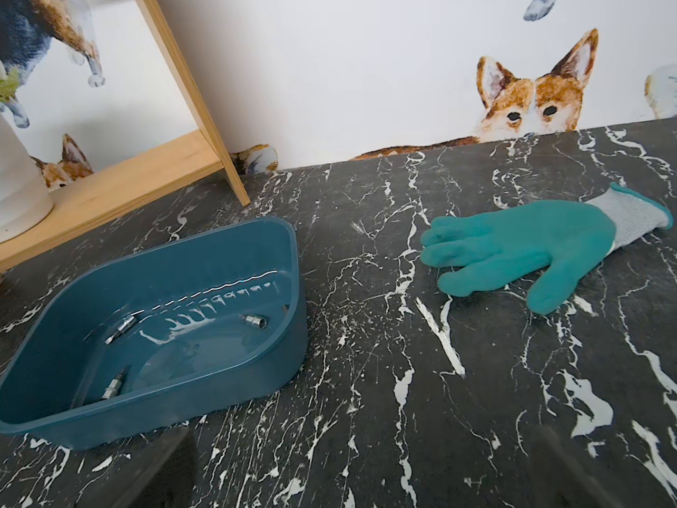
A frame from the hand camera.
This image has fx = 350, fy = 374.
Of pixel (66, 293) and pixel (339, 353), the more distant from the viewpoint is pixel (66, 293).
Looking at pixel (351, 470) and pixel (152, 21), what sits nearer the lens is pixel (351, 470).
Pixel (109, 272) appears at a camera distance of 39.2 cm.
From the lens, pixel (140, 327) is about 40.3 cm away.
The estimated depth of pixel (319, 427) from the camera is 27.4 cm.
